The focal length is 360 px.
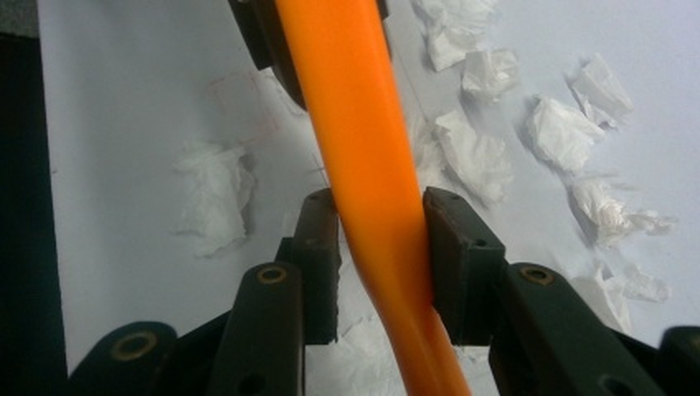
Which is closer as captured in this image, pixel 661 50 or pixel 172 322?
pixel 172 322

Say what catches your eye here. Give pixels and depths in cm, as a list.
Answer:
- narrower stretch [372, 215]: 8.7 cm

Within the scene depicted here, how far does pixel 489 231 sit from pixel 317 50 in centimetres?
5.5

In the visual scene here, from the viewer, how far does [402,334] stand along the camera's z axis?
0.092 m

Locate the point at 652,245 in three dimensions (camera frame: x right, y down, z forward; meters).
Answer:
(0.178, 0.028, 0.208)

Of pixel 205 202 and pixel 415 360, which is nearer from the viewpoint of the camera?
pixel 415 360

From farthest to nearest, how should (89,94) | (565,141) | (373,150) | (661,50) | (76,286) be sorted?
(661,50), (565,141), (89,94), (76,286), (373,150)

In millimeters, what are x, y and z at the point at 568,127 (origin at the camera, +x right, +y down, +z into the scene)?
(134, -42, 217)

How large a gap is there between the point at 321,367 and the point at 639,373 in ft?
0.453

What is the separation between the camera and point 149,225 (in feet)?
0.571

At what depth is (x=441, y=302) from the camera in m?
0.085

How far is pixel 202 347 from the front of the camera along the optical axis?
63mm

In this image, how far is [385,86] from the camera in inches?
3.19

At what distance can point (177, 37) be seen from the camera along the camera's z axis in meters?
0.209

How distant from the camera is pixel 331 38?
7.7 cm

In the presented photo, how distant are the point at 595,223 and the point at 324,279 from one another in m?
0.192

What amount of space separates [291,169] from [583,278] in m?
0.169

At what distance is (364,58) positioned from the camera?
79 mm
